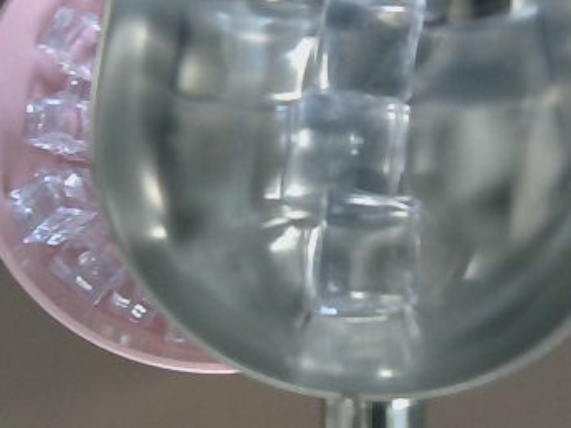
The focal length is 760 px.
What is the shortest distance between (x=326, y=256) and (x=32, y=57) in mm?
224

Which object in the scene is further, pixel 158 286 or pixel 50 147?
pixel 50 147

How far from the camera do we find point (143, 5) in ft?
0.467

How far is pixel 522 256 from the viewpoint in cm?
12.9

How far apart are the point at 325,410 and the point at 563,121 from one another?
6.6 centimetres

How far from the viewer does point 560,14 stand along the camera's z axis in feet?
0.488

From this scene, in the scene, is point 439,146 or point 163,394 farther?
point 163,394

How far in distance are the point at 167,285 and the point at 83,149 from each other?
0.214 metres

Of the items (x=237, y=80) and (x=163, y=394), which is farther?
(x=163, y=394)

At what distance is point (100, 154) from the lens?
0.437ft

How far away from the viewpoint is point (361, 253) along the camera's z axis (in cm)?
13.0

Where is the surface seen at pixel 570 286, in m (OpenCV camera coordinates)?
(0.047, 0.012, 0.124)

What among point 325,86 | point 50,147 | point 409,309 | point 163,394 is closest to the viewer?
point 409,309

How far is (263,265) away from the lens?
132mm

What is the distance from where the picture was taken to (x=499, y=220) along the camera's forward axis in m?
0.132

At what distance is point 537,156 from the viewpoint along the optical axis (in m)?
0.135

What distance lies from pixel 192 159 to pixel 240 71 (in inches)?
0.82

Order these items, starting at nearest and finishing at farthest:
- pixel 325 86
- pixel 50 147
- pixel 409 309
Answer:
pixel 409 309 → pixel 325 86 → pixel 50 147

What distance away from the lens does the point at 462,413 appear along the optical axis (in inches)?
13.35

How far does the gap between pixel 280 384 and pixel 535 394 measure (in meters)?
0.251

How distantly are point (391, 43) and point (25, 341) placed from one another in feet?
0.917

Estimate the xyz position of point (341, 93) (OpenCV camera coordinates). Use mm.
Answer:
(11, -22, 144)

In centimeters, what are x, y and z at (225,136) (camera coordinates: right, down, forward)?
(-1.1, -1.4, 14.2)
